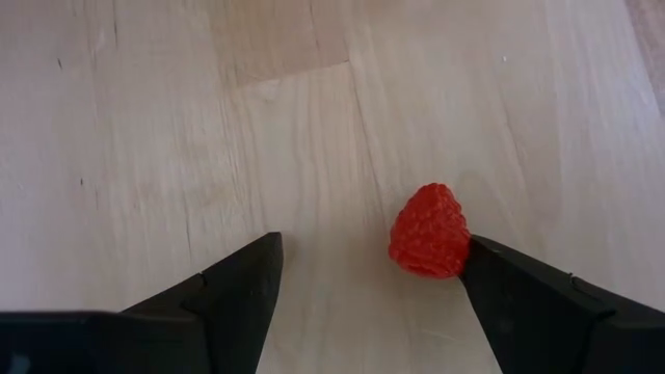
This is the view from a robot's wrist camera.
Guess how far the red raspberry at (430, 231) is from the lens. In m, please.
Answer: 0.091 m
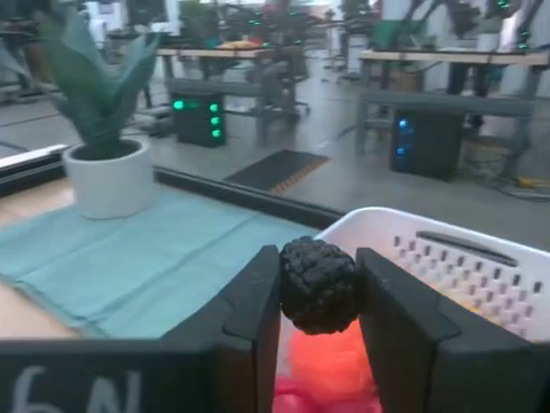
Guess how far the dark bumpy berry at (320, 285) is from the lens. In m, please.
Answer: 0.096 m
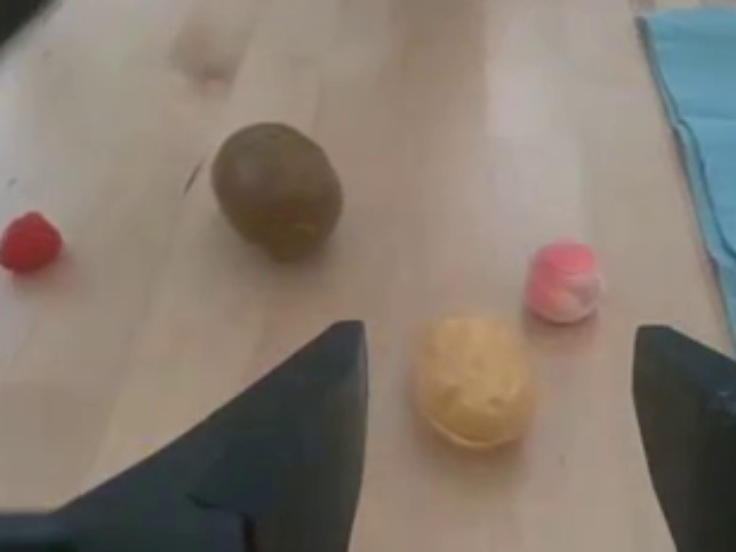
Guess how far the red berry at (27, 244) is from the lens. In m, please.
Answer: 0.343 m
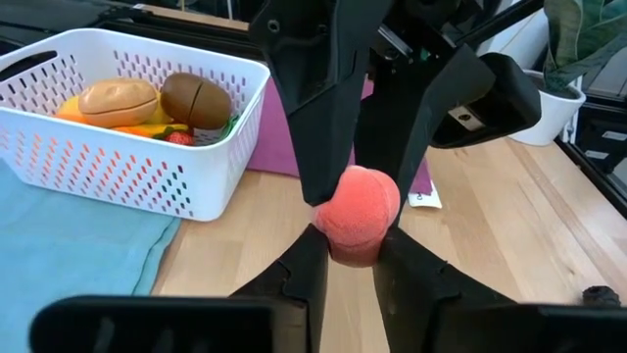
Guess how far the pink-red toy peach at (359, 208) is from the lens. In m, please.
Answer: 0.090 m
